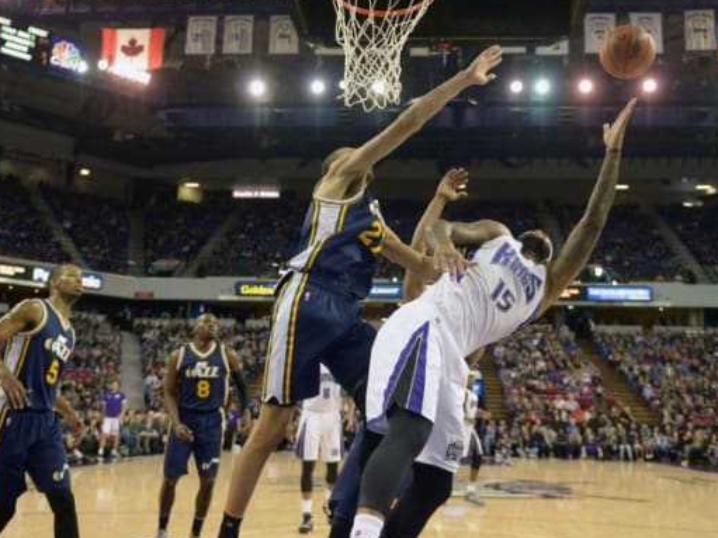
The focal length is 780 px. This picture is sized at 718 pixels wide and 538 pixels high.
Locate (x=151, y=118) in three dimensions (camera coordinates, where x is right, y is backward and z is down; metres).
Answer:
(-8.56, -32.26, -6.19)

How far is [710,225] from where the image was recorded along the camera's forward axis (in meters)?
33.4

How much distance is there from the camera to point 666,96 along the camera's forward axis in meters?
27.1

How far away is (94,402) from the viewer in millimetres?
20895

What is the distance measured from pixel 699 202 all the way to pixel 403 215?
13.5m

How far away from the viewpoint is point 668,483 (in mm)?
14912

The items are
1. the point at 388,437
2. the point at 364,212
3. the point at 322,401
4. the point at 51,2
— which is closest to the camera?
the point at 388,437

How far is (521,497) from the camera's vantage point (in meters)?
11.6

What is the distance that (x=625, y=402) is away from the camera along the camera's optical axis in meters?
25.5

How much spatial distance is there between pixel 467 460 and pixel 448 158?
15.9 meters

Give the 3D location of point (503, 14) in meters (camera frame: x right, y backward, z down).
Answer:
(1.55, -8.29, -2.72)

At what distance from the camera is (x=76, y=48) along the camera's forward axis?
25472 millimetres

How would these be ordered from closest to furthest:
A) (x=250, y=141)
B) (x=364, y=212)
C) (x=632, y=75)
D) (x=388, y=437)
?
(x=388, y=437) < (x=364, y=212) < (x=632, y=75) < (x=250, y=141)

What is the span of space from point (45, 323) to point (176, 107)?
82.7 feet

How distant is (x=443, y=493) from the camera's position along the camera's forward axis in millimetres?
3646

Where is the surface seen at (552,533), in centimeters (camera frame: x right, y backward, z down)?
(207, -826, 282)

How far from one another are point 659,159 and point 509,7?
26.2 meters

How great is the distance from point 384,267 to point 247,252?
19.3ft

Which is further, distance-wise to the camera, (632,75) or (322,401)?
(322,401)

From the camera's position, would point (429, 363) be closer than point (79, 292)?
Yes

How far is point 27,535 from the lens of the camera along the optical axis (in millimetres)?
7574

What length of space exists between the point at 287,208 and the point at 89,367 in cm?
1350

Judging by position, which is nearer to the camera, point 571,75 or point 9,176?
point 571,75
